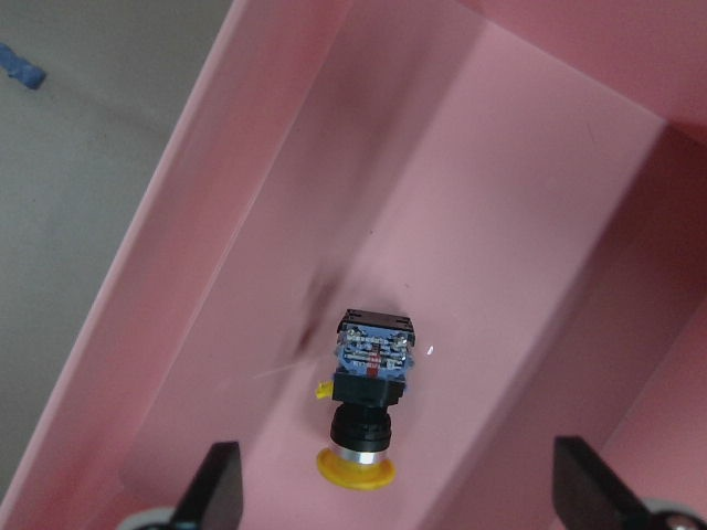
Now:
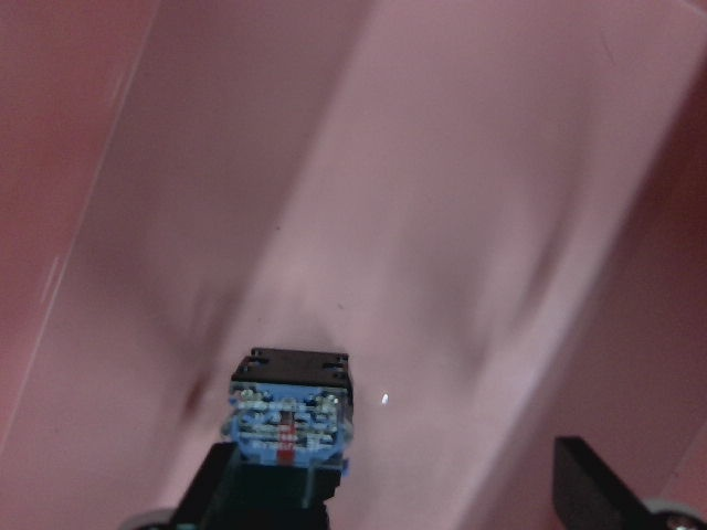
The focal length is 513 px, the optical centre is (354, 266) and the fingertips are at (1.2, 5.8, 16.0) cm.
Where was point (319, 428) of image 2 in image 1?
[395, 356]
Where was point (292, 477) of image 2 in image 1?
[374, 385]
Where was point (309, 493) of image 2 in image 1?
[385, 396]
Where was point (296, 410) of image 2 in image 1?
[381, 343]
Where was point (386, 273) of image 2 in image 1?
[438, 267]
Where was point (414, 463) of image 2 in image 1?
[446, 395]
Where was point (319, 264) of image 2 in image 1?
[396, 257]
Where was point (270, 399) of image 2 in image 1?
[365, 335]
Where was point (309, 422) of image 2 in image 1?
[389, 351]
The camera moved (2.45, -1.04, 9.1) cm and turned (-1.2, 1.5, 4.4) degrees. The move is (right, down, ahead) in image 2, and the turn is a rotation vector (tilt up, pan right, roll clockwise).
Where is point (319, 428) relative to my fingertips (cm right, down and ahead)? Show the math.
In image 1: (395, 356)
Lens distortion: small
Corrected for the turn = (395, 356) rotated by (1.2, -1.5, -4.4) degrees = (388, 342)
Shift in y = 342 − 428 = -86 px
Pixels from centre = 342 − 266 = 76 px
Depth = (focal length × move down − pixels from centre × move ahead) ÷ shift = (513 × (-1.04) − 76 × 9.1) ÷ (-86) = (-533.52 − 691.6) ÷ (-86) = -1225.12 ÷ (-86) = 14.2 cm
Right of the camera = (x − centre x) × depth ÷ focal length = (319 − 354) × 14.2 ÷ 513 = -1.0 cm
Down from the camera = (y − centre y) × depth ÷ focal length = (428 − 266) × 14.2 ÷ 513 = 4.5 cm
Offset = (right, down, depth) − fingertips = (-1.0, 4.5, 14.2) − (1.2, 5.8, 16.0) = (-2.2, -1.3, -1.8) cm
Between the fingers? maybe
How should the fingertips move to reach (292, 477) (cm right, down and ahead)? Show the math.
In image 1: (374, 385)
Lens distortion: small
Corrected for the turn = (374, 385) rotated by (1.2, -1.5, -4.4) degrees = (369, 372)
Shift in y = 372 − 477 = -105 px
Pixels from centre = 372 − 266 = 106 px
Depth = (focal length × move down − pixels from centre × move ahead) ÷ shift = (513 × (-1.04) − 106 × 9.1) ÷ (-105) = (-533.52 − 964.6) ÷ (-105) = -1498.12 ÷ (-105) = 14.3 cm
Right of the camera = (x − centre x) × depth ÷ focal length = (292 − 354) × 14.3 ÷ 513 = -1.7 cm
Down from the camera = (y − centre y) × depth ÷ focal length = (477 − 266) × 14.3 ÷ 513 = 5.9 cm
Offset = (right, down, depth) − fingertips = (-1.7, 5.9, 14.3) − (1.2, 5.8, 16.0) = (-2.9, 0.1, -1.7) cm
Between the fingers? maybe
